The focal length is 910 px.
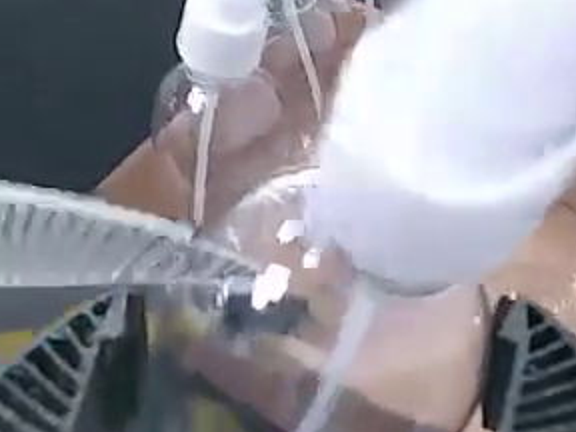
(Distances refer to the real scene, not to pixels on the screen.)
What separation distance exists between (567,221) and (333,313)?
0.741 feet

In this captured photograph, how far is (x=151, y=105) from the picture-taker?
0.37 m

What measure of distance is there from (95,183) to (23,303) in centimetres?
18.4

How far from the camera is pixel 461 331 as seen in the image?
125 millimetres

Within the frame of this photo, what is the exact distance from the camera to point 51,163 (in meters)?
0.35

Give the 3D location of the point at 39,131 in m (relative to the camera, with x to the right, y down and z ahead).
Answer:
(-0.100, -0.034, 0.357)

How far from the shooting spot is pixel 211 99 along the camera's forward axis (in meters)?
0.26

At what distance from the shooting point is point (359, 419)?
4.94 inches

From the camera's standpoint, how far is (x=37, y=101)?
36.7cm

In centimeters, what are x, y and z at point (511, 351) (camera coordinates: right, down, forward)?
(2.9, 1.7, 12.2)

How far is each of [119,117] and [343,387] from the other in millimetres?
259

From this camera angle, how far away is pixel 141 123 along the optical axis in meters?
0.36

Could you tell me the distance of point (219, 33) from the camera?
0.798ft

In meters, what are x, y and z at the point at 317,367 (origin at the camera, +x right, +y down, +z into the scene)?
(0.004, 0.020, 0.123)

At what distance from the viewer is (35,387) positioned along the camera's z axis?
0.336 ft
